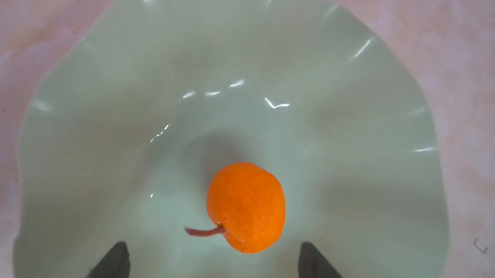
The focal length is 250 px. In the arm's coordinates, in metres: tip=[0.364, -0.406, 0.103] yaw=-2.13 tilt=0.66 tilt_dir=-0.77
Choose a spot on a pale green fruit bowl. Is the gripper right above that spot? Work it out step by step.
Pale green fruit bowl: at (222, 69)
Going straight down, the gripper lands at: (191, 213)
Error right in the image ≈ 0.019 m
Error up in the image ≈ 0.092 m
Image right, in the arm's axes = (cos(yaw), sin(yaw)) = (cos(-2.13), sin(-2.13)) = (-0.531, -0.848)
Image up, in the arm's axes = (-sin(yaw), cos(yaw)) = (0.848, -0.531)
Move = error right × image right + error up × image up = 0.019 × (-0.531, -0.848) + 0.092 × (0.848, -0.531) = (0.068, -0.065) m
Target = tip + move = (0.364, -0.406) + (0.068, -0.065) = (0.432, -0.471) m
Distance to move = √(0.068² + (-0.065)²) = 0.094 m
Lined up (within 0.02 m)? 0.094 ≥ 0.02, so no
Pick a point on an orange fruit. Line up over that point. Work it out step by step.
Orange fruit: at (245, 196)
Going straight down, the gripper lands at: (191, 213)
Error right in the image ≈ 0.026 m
Error up in the image ≈ 0.014 m
Image right, in the arm's axes = (cos(yaw), sin(yaw)) = (cos(-2.13), sin(-2.13)) = (-0.531, -0.848)
Image up, in the arm's axes = (-sin(yaw), cos(yaw)) = (0.848, -0.531)
Move = error right × image right + error up × image up = 0.026 × (-0.531, -0.848) + 0.014 × (0.848, -0.531) = (-0.002, -0.029) m
Target = tip + move = (0.364, -0.406) + (-0.002, -0.029) = (0.362, -0.435) m
Distance to move = √((-0.002)² + (-0.029)²) = 0.029 m
Lined up already (within 0.02 m)? 0.029 ≥ 0.02, so no
